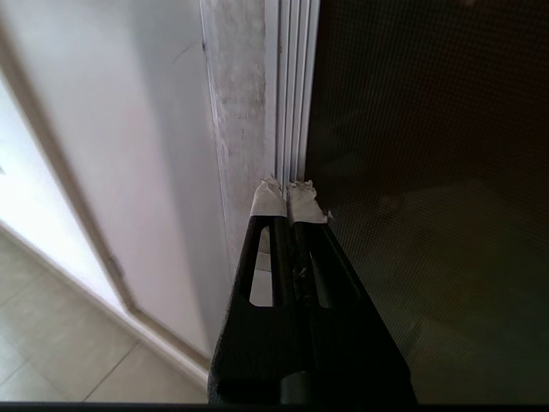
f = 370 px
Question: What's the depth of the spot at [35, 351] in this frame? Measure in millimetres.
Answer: 1366

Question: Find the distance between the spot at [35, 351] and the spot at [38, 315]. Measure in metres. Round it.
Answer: 0.15

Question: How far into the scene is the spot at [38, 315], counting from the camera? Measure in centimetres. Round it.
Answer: 146

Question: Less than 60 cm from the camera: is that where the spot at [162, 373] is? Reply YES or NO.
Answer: NO.

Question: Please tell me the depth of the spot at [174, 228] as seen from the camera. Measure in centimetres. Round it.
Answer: 64

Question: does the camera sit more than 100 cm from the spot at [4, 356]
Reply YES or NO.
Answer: YES.

